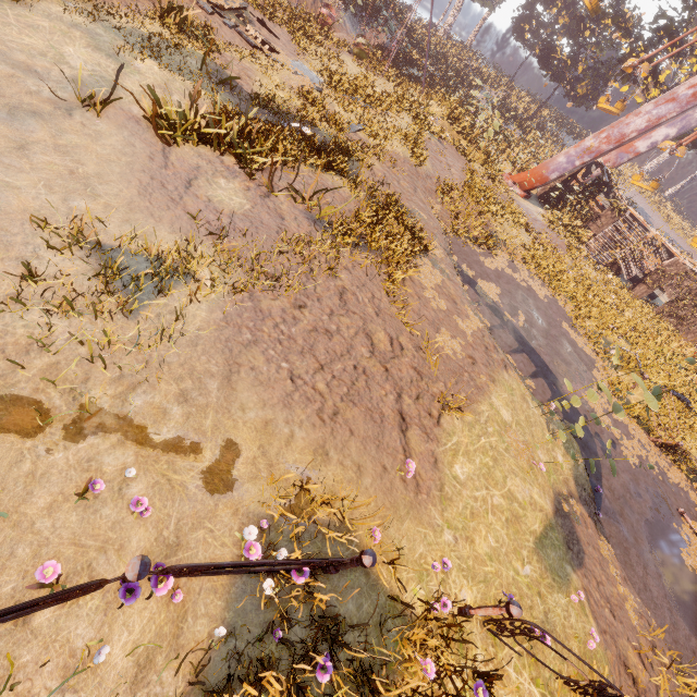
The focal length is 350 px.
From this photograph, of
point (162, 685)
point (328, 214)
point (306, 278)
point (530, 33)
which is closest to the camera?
point (162, 685)

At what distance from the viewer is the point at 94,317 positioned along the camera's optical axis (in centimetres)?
424

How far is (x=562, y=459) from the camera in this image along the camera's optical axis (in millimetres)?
8531

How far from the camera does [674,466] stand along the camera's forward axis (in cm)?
1228

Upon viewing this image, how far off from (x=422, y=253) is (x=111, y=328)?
26.1ft

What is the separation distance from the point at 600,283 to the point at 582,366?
1033 centimetres

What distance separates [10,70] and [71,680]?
8478 millimetres

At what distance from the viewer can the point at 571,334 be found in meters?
14.4

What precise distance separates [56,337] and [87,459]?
1479 mm

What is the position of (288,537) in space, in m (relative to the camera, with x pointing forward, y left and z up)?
(4.00, 0.69, -2.17)

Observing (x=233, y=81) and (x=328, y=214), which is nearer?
(x=328, y=214)

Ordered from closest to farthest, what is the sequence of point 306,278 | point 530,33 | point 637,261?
point 306,278 < point 637,261 < point 530,33

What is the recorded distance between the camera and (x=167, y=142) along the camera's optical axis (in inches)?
266

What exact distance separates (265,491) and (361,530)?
4.49ft

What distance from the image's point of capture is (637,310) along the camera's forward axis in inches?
824

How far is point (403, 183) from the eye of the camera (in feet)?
40.9

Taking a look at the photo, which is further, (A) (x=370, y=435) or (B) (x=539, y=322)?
(B) (x=539, y=322)

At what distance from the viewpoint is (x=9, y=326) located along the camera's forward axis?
376 centimetres

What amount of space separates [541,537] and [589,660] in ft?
5.32

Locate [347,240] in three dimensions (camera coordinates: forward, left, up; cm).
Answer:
(773, 1, 240)

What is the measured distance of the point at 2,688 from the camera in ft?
7.88

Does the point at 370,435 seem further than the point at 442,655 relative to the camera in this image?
Yes

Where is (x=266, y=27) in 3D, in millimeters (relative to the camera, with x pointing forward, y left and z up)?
(14867, 3508, 13682)
